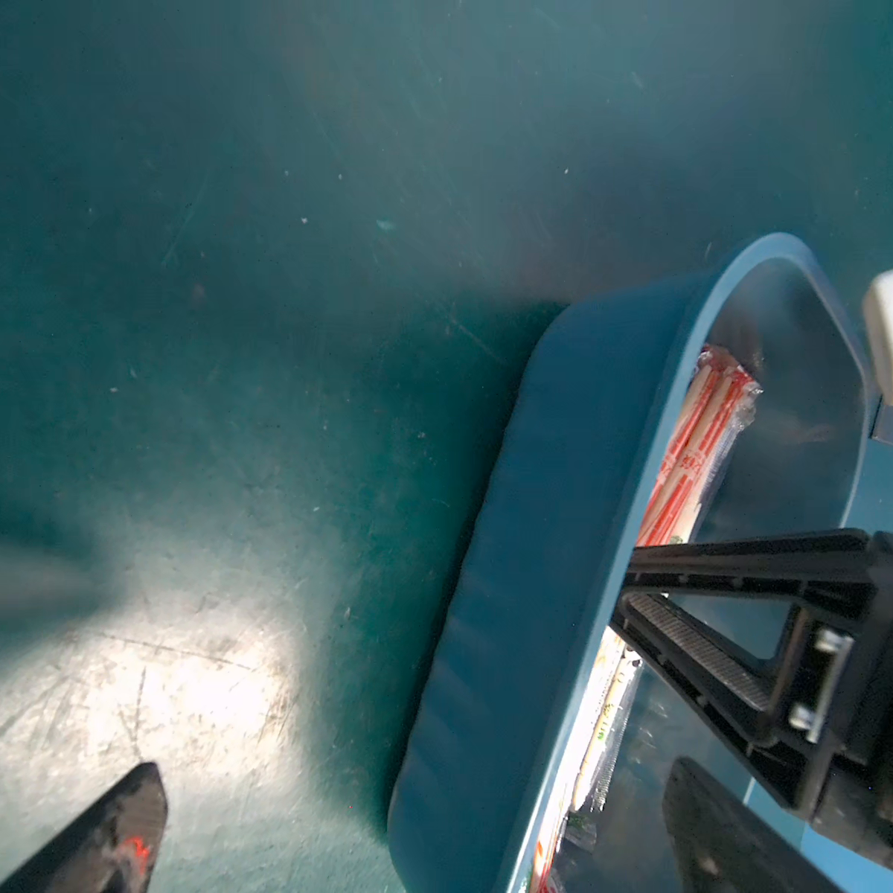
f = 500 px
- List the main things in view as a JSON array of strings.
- ["blue bin", "wrapped sticks", "green surface", "black gripper"]
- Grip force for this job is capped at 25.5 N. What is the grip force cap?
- 25.5 N
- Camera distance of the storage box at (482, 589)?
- It's 15.8 cm away.
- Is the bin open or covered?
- open
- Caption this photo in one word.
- Reaching
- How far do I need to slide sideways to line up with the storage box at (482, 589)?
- Just about 2.1 cm right.
